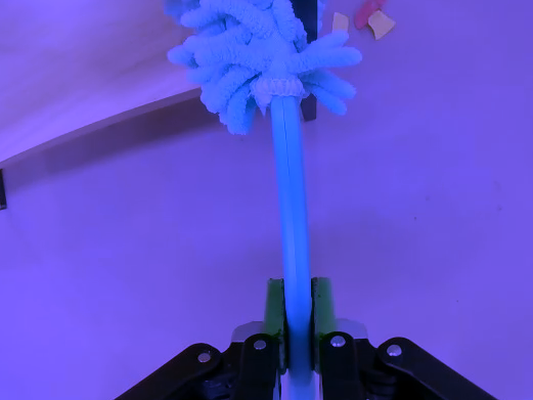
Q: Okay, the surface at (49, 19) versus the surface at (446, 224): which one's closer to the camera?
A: the surface at (49, 19)
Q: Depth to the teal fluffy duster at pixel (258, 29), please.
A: 0.124 m
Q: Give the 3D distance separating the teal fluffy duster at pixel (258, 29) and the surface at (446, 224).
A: 0.299 m
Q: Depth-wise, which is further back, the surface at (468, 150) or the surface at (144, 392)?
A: the surface at (468, 150)
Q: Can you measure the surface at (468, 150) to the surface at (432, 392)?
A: 0.322 m
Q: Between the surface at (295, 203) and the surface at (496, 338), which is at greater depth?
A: the surface at (496, 338)
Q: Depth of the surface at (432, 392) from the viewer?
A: 0.078 m
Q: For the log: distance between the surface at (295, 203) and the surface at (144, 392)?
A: 0.078 m
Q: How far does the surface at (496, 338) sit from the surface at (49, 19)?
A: 0.520 m
